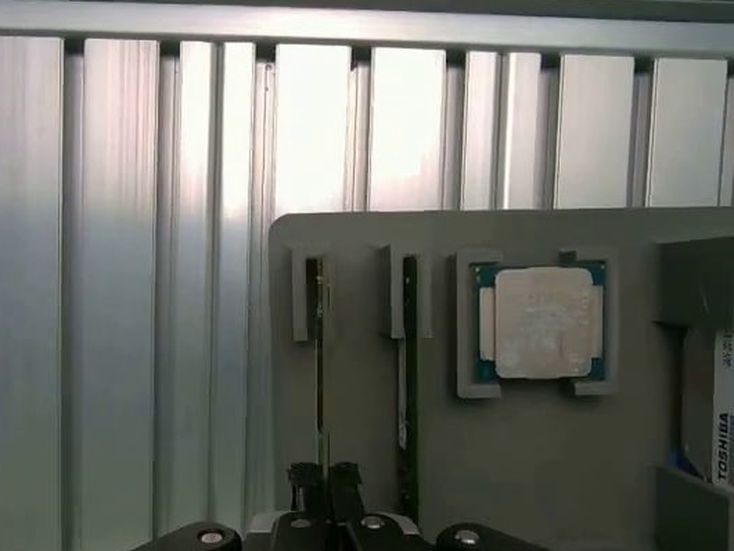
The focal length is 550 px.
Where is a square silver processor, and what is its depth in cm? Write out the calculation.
Pixel: (542, 312)
Edge pixels: (479, 323), (601, 323)
Apparent span = 601 - 479 = 122 px
Physical span ≈ 4.8 cm
Depth = focal length × physical span / apparent span = 550 × 4.8 / 122 = 21.6 cm
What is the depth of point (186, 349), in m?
0.229
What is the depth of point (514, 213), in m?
0.220
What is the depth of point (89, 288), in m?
0.227
